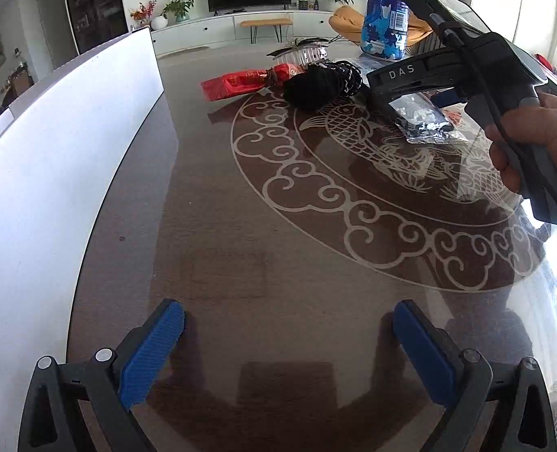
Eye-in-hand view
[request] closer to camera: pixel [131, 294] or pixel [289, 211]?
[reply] Pixel [131, 294].
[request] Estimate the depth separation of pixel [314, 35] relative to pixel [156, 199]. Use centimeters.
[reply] Pixel [314, 35] is 187.1 centimetres farther back.
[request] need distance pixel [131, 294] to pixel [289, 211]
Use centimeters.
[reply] 10.5 centimetres or so.
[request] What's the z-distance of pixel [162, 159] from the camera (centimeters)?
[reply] Close to 18.6 centimetres.
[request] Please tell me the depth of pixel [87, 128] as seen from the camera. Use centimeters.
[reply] 13.6 centimetres.
